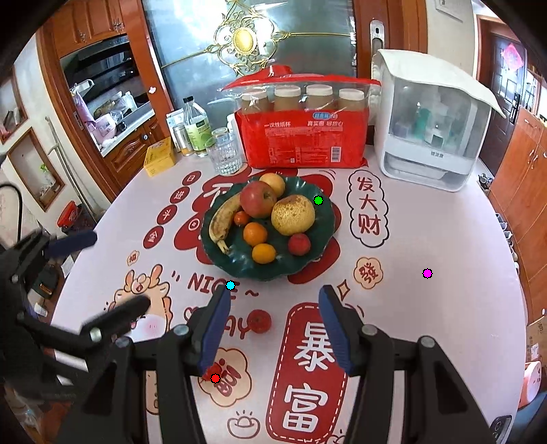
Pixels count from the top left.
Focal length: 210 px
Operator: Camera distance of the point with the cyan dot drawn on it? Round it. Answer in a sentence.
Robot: The range from the camera to the point with the cyan dot drawn on it is 31cm.
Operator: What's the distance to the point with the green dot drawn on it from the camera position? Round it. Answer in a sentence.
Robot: From the lens, the point with the green dot drawn on it is about 37cm away.
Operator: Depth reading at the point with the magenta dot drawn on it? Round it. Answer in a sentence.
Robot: The point with the magenta dot drawn on it is at a depth of 27cm.
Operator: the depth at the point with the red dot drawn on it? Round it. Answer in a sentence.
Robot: The point with the red dot drawn on it has a depth from the camera of 22cm.
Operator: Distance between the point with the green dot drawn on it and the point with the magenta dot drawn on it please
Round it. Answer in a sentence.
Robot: Between the point with the green dot drawn on it and the point with the magenta dot drawn on it, the distance is 23cm.
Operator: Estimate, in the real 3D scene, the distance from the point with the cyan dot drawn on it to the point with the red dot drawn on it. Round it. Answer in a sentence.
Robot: The real-world distance between the point with the cyan dot drawn on it and the point with the red dot drawn on it is approximately 15cm.
